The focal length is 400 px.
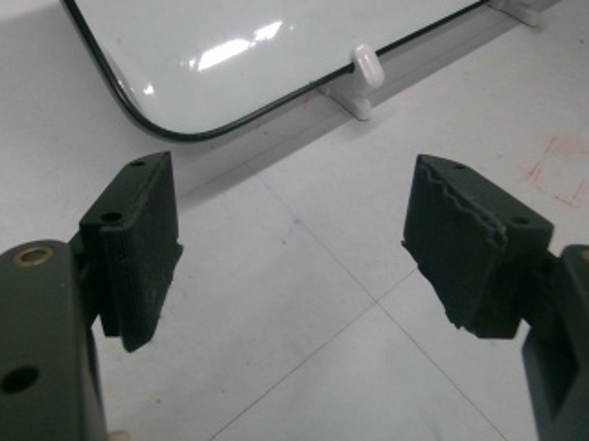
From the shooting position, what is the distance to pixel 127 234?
2.97 inches

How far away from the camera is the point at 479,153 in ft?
0.723

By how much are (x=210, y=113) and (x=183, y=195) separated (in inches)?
1.66

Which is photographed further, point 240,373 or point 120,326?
point 240,373

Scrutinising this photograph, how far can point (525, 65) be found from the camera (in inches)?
10.58

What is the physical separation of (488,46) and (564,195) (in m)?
0.124

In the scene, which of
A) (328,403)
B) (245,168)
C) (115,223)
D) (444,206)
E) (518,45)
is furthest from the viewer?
(518,45)

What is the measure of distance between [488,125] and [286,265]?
14.8cm

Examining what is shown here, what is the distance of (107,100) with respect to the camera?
0.217 m

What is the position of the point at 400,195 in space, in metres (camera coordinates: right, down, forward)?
(0.051, -0.012, 0.200)

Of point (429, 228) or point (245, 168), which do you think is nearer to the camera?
point (429, 228)

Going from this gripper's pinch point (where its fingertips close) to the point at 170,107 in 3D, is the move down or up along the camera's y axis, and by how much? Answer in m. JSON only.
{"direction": "up", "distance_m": 0.042}

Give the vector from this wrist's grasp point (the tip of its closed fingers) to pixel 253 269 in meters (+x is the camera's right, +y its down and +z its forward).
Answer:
(-0.016, 0.025, 0.062)

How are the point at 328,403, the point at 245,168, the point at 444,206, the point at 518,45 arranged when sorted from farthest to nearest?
the point at 518,45, the point at 245,168, the point at 328,403, the point at 444,206

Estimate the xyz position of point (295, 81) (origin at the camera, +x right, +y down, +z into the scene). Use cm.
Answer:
(0.0, -6.5, 18.8)

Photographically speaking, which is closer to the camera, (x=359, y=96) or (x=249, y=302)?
(x=249, y=302)

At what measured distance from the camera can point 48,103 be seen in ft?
0.694

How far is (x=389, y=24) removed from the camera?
0.213 metres

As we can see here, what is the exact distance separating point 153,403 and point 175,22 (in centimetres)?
14.8

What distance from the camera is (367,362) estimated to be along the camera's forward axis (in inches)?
6.07

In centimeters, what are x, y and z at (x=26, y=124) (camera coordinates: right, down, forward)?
(-14.2, -5.1, 20.2)

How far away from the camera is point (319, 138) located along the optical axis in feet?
0.705

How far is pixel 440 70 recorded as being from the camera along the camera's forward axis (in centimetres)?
25.8

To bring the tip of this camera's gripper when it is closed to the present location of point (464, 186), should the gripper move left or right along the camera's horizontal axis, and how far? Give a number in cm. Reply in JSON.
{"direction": "right", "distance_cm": 4.2}

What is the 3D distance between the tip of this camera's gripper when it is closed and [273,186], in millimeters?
88

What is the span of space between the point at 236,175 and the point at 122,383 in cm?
10.4
